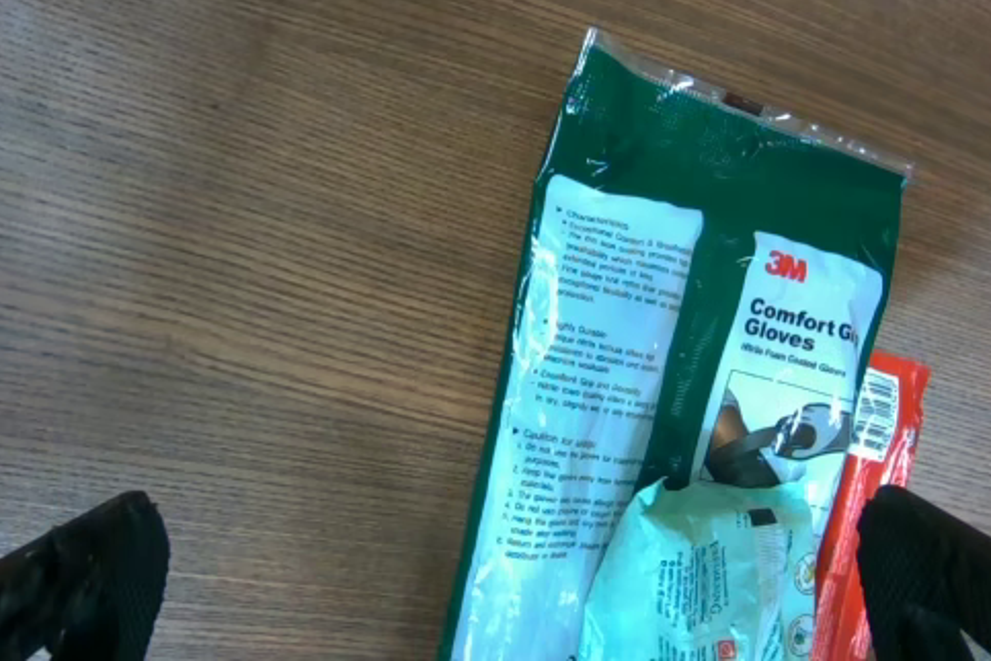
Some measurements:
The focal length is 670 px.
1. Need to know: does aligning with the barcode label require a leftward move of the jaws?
No
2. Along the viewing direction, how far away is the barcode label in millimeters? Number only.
238
